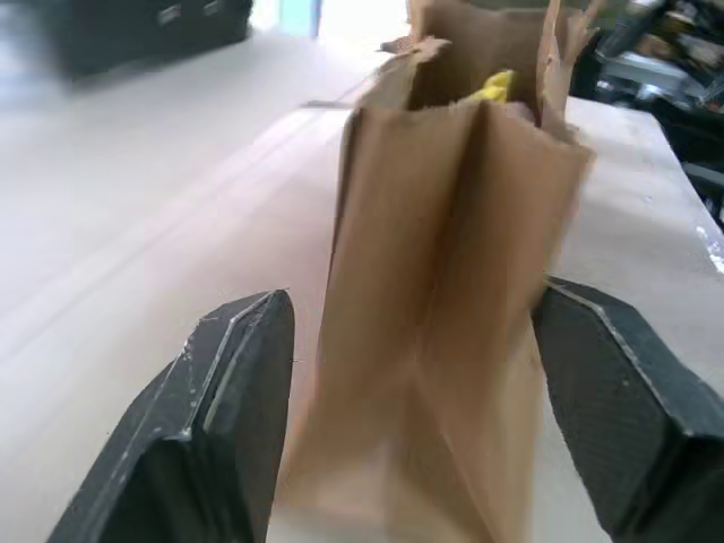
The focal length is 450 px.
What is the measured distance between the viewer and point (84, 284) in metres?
0.221

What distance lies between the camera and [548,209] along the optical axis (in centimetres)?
8.6

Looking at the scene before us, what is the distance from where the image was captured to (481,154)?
90 mm

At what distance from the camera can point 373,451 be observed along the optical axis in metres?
0.132

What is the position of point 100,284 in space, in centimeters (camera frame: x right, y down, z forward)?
(-13.2, 0.7, 22.2)

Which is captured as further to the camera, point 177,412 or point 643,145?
point 643,145

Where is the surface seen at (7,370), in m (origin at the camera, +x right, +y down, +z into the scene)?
(-0.145, 0.041, 0.179)

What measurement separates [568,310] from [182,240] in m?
0.228

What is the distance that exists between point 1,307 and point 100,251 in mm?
52

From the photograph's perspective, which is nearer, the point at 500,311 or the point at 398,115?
the point at 398,115

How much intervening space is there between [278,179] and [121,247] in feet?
0.399

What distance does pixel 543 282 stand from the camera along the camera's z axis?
0.295 feet

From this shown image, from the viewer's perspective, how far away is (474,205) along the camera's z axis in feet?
0.310

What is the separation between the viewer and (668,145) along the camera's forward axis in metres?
0.494

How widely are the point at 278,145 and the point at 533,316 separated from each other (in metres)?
0.323

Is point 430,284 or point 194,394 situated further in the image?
point 430,284

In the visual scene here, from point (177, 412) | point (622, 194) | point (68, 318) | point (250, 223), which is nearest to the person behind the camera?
point (177, 412)

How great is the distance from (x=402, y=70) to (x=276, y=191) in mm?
229

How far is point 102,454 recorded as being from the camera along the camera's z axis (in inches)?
2.35

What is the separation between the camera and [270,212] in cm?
29.2

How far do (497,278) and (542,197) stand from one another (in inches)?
0.74

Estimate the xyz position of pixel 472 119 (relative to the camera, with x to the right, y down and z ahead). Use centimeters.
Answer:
(2.0, -2.8, 8.2)

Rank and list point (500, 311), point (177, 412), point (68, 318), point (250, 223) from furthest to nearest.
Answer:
point (250, 223) > point (68, 318) > point (500, 311) > point (177, 412)
